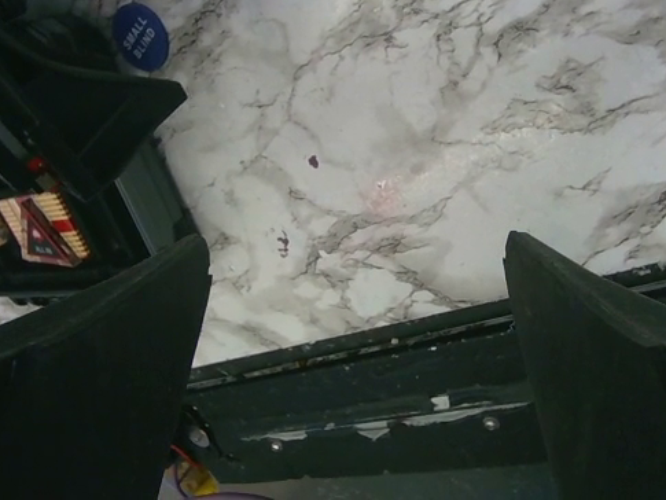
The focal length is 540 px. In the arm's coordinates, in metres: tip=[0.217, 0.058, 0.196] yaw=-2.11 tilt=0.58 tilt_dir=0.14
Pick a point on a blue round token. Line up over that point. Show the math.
Blue round token: pixel (140, 33)
Spot straight below the gripper: (493, 79)
Error right in the picture ~ -0.247 m
Error up in the picture ~ 0.016 m
Picture right, in the arm's axes = (cos(yaw), sin(yaw)) = (cos(-2.11), sin(-2.11)) = (-0.513, -0.858)
Picture up, in the arm's axes = (-sin(yaw), cos(yaw)) = (0.858, -0.513)
Move = error right * picture right + error up * picture up = -0.247 * (-0.513, -0.858) + 0.016 * (0.858, -0.513) = (0.140, 0.204) m
New position = tip + move = (0.217, 0.058) + (0.140, 0.204) = (0.357, 0.262) m
Length of the move = sqrt(0.140**2 + 0.204**2) = 0.247 m
Lined up already (within 0.02 m)? 0.247 >= 0.02, so no
